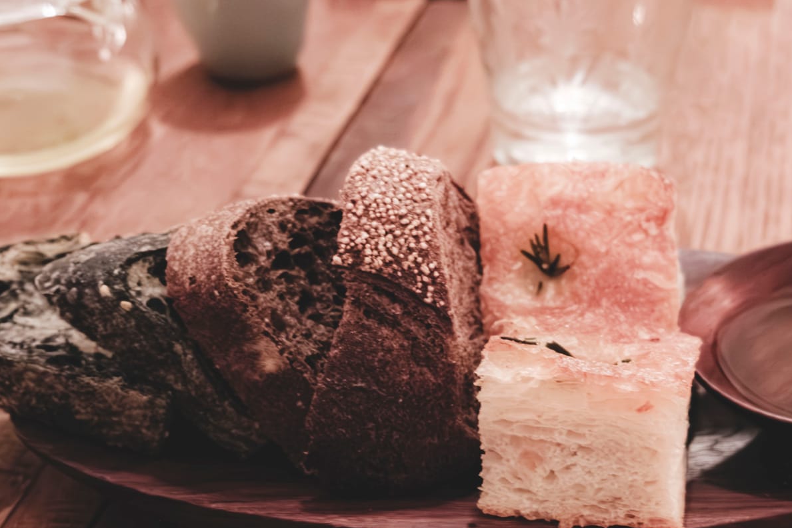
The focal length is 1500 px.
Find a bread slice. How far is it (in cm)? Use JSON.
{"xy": [402, 333], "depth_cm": 38.3}
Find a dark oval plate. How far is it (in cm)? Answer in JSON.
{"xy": [455, 525], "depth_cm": 38.3}
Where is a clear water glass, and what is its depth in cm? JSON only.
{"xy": [581, 26], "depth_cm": 53.0}
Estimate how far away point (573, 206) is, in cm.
41.8
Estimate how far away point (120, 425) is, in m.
0.398
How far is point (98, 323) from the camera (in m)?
0.399
